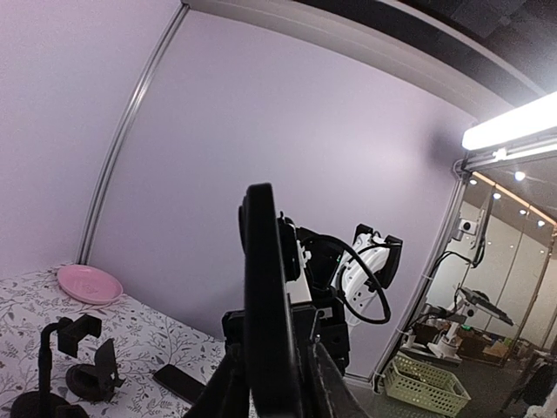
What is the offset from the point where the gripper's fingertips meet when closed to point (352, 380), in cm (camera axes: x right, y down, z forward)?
(23.6, 48.4, 68.7)

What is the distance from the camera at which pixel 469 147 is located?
0.65 m

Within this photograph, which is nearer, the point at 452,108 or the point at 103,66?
the point at 103,66

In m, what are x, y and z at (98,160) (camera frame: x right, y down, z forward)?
(-0.539, -0.135, 0.789)

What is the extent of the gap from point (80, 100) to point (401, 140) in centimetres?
88.6

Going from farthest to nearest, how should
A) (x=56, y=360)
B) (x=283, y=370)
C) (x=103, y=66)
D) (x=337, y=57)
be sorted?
(x=337, y=57), (x=103, y=66), (x=56, y=360), (x=283, y=370)

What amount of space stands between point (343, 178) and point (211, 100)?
441mm

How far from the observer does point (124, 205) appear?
0.84 metres

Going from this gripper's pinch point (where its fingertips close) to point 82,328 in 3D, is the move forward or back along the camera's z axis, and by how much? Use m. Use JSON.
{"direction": "forward", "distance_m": 0.187}

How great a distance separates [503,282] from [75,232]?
4.87m

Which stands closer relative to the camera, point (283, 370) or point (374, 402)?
point (283, 370)

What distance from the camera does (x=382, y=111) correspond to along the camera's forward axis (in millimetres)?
798

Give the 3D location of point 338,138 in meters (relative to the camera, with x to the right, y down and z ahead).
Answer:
(0.175, -0.184, 0.804)

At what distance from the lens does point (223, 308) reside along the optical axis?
0.82m

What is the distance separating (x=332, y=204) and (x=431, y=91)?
1.580 ft

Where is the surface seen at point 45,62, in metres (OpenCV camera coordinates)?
(-0.492, -0.305, 0.452)

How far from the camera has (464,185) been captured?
0.77m

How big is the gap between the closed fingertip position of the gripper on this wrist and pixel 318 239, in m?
0.21

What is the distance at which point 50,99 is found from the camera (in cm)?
51.3

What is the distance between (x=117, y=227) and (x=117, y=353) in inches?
17.02

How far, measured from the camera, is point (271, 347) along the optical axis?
6.0 cm

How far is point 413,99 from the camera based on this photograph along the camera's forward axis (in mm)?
793

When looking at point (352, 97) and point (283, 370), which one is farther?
point (352, 97)

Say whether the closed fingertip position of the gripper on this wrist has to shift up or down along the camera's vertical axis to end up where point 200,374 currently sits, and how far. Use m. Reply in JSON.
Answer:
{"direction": "down", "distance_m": 0.332}

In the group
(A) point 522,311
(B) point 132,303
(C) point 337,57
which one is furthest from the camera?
(A) point 522,311

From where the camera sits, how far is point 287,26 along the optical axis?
0.80m

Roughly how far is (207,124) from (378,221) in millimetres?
560
